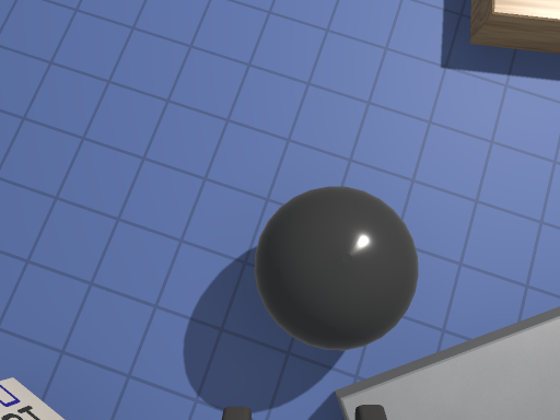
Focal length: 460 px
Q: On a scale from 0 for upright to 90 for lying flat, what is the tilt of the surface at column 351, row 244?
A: About 81°
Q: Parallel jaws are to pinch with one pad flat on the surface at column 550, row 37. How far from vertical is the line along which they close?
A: About 90°
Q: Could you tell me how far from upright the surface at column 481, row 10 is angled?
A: About 0°
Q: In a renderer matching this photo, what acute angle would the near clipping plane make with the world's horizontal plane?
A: About 12°
